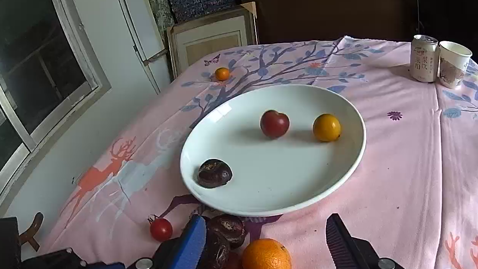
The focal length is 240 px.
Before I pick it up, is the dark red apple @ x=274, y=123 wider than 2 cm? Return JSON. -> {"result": true}
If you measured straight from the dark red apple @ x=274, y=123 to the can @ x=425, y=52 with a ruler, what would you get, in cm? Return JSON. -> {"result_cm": 33.4}
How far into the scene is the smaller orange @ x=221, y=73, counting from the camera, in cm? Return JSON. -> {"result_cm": 54.7}
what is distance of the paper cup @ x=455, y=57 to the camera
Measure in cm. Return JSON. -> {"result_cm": 30.4}
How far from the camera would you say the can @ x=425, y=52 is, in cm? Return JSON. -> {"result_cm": 34.4}
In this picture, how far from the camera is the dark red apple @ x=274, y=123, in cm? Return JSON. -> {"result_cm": 32.5}
